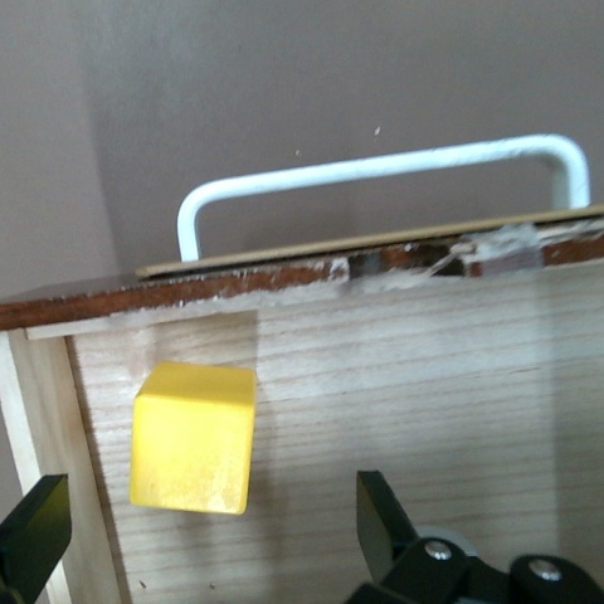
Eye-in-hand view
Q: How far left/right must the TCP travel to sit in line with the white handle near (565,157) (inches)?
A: 5.4 inches to the right to line up with the white handle near (565,157).
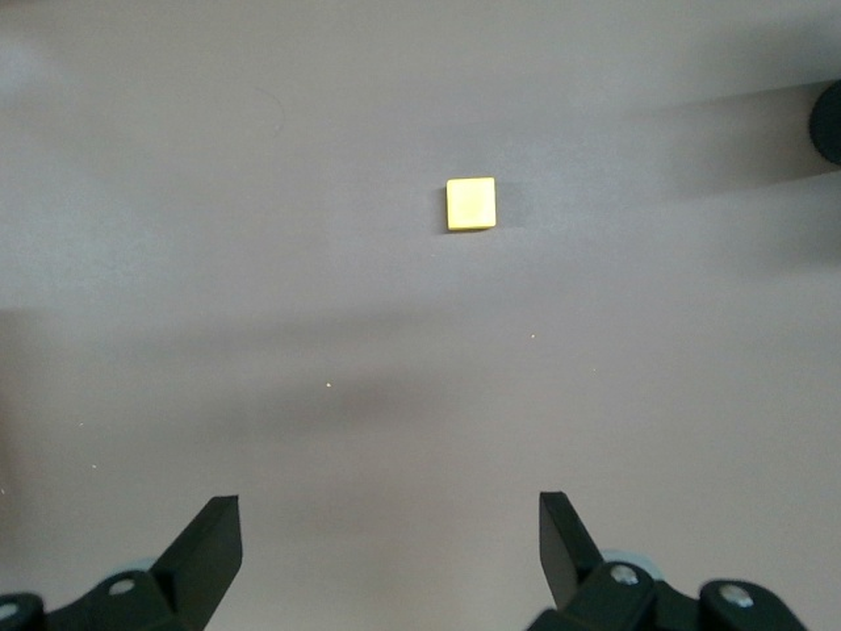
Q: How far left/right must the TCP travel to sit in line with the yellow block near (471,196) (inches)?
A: 2.5 inches to the right to line up with the yellow block near (471,196).
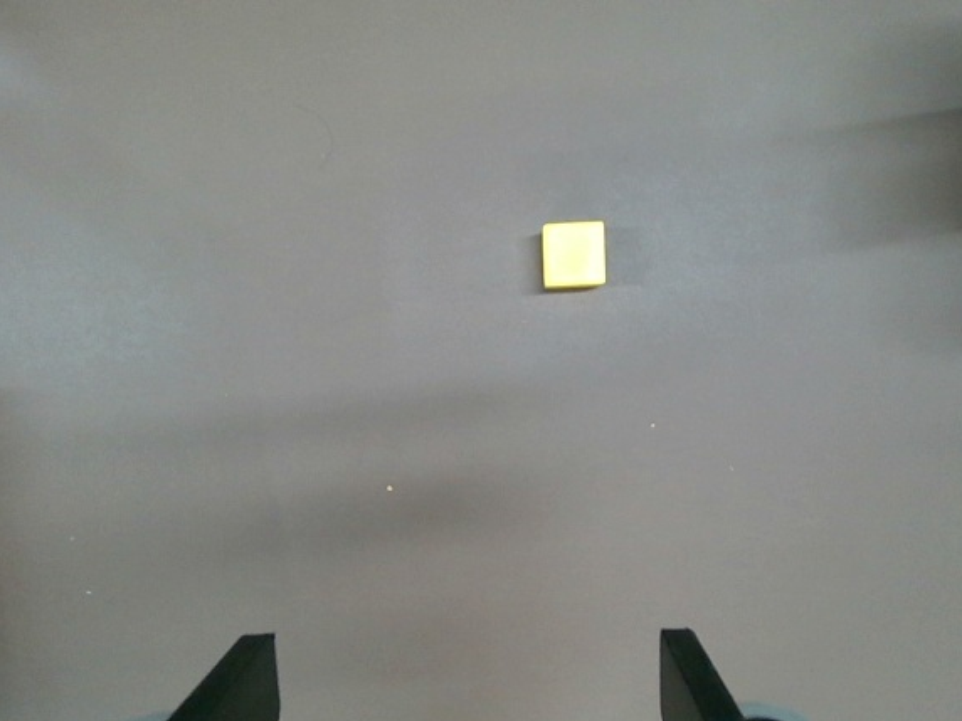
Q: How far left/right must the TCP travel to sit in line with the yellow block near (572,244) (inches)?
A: 2.5 inches to the right to line up with the yellow block near (572,244).
